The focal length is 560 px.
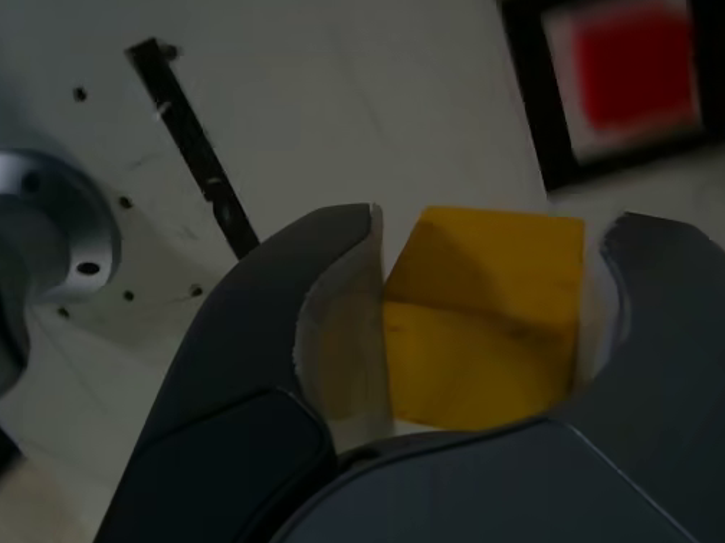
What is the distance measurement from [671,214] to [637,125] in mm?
54

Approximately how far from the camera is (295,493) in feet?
0.211

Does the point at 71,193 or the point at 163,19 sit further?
the point at 71,193

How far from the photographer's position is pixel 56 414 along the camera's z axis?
0.464m

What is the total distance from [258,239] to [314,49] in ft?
0.389

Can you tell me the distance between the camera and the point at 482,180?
0.302 meters

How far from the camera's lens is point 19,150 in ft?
1.134

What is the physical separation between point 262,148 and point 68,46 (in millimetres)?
119

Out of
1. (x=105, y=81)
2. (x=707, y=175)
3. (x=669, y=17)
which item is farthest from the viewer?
(x=105, y=81)

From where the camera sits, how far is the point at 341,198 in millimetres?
323

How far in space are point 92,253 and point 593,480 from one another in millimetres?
359

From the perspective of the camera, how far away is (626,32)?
0.255 m

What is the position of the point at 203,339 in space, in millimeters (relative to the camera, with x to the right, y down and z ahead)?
(-23, 10, 83)

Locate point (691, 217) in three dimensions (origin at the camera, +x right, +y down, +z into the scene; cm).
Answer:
(17.5, -2.9, 29.1)

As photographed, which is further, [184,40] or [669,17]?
[184,40]

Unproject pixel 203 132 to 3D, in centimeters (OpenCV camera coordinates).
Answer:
(-9.0, -7.9, 32.0)

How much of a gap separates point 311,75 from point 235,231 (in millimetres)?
108

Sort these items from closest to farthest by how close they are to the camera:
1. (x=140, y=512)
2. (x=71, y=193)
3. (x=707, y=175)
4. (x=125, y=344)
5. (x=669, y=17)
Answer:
(x=140, y=512) < (x=669, y=17) < (x=707, y=175) < (x=71, y=193) < (x=125, y=344)

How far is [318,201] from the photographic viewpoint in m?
0.327

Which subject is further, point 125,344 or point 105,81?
point 125,344

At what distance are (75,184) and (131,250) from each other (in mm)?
53

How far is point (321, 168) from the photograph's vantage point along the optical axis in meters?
0.317

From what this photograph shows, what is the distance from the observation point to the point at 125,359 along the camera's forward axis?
0.419 metres
